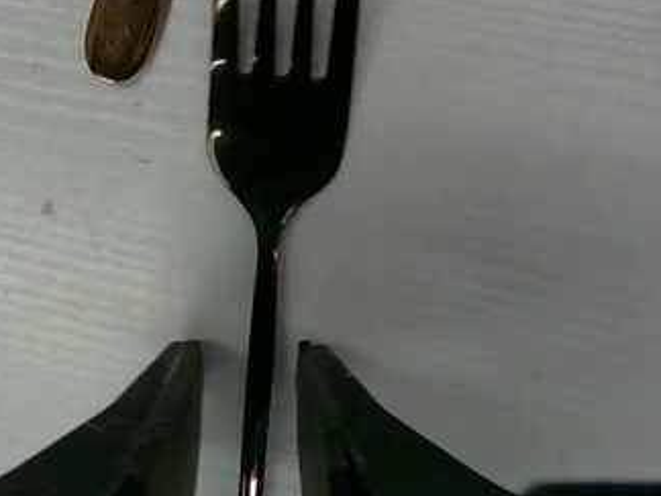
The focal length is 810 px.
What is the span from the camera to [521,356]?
5.90 inches

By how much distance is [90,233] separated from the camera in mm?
141

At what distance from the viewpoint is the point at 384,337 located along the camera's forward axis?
0.486ft

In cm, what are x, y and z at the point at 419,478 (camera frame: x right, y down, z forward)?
(0.9, 2.4, 8.4)

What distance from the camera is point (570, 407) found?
6.03 inches

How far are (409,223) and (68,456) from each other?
0.074m

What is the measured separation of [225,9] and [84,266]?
5.2 centimetres

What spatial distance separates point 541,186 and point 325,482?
0.225ft

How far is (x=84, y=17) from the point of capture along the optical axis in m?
0.130

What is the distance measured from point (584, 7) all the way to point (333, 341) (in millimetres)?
70

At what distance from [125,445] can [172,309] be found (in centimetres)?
5.5

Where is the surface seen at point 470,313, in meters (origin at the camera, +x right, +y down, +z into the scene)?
(0.025, 0.012, 0.147)

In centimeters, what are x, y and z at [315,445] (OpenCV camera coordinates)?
(-0.2, 2.8, 11.4)

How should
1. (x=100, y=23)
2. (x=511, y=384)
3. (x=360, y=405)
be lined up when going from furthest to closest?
1. (x=511, y=384)
2. (x=100, y=23)
3. (x=360, y=405)

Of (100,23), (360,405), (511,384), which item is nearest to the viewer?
(360,405)

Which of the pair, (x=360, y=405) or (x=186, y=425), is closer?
(x=360, y=405)

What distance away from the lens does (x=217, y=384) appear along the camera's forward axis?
151 mm

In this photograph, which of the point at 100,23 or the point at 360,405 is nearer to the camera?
the point at 360,405

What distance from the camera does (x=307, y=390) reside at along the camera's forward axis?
0.435ft

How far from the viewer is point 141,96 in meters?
0.134

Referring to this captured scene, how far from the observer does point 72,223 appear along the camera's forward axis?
140 mm

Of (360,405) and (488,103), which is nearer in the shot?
(360,405)

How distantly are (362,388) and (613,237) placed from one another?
0.184 feet
